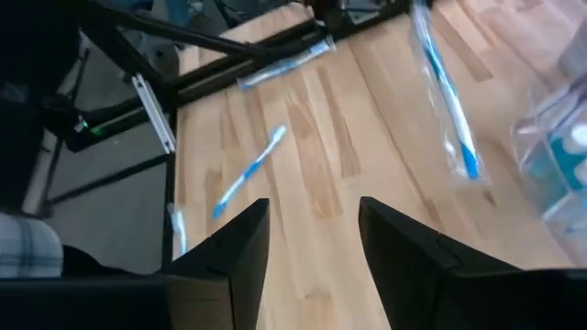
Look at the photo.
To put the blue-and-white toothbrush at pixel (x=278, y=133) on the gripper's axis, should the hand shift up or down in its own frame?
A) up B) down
B

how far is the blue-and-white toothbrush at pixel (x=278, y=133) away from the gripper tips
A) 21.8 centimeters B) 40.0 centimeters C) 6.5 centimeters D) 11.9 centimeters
B

